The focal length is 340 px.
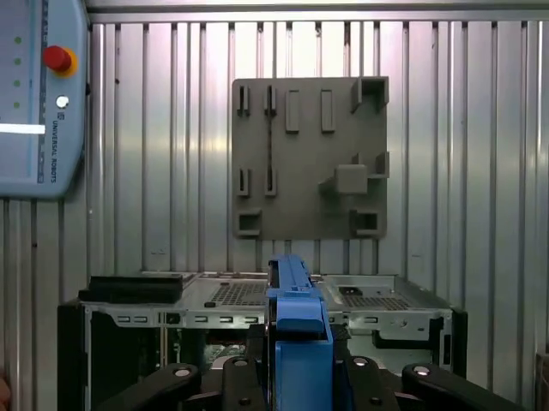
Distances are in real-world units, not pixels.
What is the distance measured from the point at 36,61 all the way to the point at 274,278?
45.3 cm

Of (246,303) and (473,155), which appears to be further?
(473,155)

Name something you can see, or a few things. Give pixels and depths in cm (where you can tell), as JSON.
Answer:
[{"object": "plate", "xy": [309, 158], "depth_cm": 45.9}, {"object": "disk", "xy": [296, 322], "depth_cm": 12.7}, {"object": "case", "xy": [386, 300]}, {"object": "pendant", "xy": [38, 95], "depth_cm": 43.9}]

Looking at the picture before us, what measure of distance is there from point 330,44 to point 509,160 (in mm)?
292

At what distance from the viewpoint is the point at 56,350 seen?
1.569 ft

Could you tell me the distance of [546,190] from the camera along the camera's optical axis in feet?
1.510

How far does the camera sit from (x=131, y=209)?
47.4 cm

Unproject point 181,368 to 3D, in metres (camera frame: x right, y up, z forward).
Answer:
(-0.029, -0.051, 0.108)

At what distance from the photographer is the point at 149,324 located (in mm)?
297

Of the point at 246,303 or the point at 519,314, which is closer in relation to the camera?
the point at 246,303

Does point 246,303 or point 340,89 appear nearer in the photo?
point 246,303

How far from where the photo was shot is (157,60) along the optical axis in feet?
1.543

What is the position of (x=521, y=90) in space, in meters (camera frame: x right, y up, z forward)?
(0.341, 0.163, 0.461)

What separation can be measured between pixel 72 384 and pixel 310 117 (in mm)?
394

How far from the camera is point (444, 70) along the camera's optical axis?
0.463 m

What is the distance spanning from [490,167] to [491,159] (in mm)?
11

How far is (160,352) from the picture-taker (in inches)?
17.55

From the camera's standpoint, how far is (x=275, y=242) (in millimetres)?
468
